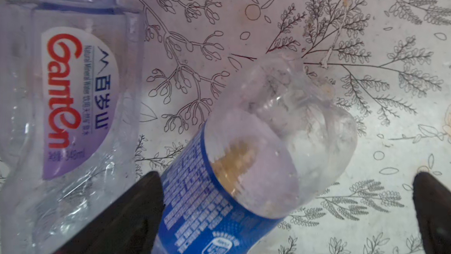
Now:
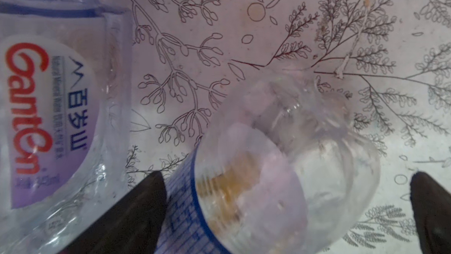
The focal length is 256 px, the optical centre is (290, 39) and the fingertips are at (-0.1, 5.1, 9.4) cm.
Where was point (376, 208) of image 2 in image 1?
[358, 183]
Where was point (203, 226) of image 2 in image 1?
[214, 182]
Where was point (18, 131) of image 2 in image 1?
[53, 110]
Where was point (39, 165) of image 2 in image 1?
[69, 141]
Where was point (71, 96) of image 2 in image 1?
[97, 80]
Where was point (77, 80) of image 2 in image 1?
[103, 66]
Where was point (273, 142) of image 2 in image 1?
[267, 124]
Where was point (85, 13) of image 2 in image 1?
[109, 11]
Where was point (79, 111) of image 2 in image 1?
[103, 94]
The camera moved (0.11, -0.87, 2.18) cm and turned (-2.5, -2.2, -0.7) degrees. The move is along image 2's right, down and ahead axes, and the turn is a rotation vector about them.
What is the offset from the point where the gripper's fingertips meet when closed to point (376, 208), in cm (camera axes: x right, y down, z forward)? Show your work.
In image 1: (358, 183)
Lens distortion: small
Corrected for the turn = (358, 183) rotated by (2.5, 2.2, 0.7) degrees = (365, 171)
Shift in y = 171 - 208 = -37 px
Pixels from centre = 171 - 39 = 132 px
Depth = (focal length × move down - pixels from centre × move ahead) / shift = (256 × (-0.87) - 132 × 2.18) / (-37) = (-222.72 - 287.76) / (-37) = -510.48 / (-37) = 13.8 cm
Right of the camera ≈ 4.7 cm
Down from the camera ≈ 8.5 cm
From the fingertips = (right, down, depth) - fingertips = (4.7, 8.5, 13.8) - (-0.1, 5.1, 9.4) = (4.8, 3.4, 4.4) cm
Between the fingers? no
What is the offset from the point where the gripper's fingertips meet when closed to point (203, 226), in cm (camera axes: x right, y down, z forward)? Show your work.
In image 1: (214, 182)
Lens distortion: small
Corrected for the turn = (214, 182) rotated by (2.5, 2.2, 0.7) degrees = (225, 165)
Shift in y = 165 - 226 = -61 px
Pixels from centre = 165 - 39 = 126 px
Depth = (focal length × move down - pixels from centre × move ahead) / shift = (256 × (-0.87) - 126 × 2.18) / (-61) = (-222.72 - 274.68) / (-61) = -497.4 / (-61) = 8.2 cm
Right of the camera ≈ -2.7 cm
Down from the camera ≈ 5.5 cm
From the fingertips = (right, down, depth) - fingertips = (-2.7, 5.5, 8.2) - (-0.1, 5.1, 9.4) = (-2.6, 0.4, -1.2) cm
Between the fingers? maybe
